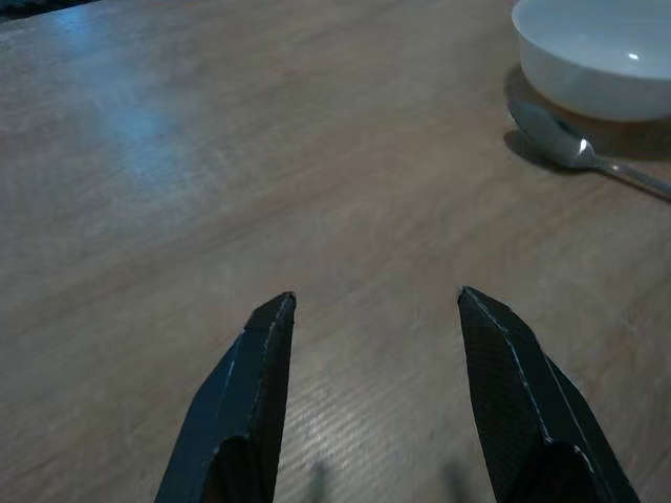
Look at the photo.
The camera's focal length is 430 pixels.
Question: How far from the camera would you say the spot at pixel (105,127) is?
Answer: 294 millimetres

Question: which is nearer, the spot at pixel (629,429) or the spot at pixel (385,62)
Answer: The spot at pixel (629,429)

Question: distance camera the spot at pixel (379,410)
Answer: 170 millimetres

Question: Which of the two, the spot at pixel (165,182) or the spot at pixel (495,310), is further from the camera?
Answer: The spot at pixel (165,182)

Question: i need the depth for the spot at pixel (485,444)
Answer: 86 millimetres

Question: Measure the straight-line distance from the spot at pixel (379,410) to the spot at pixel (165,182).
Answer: 180 millimetres

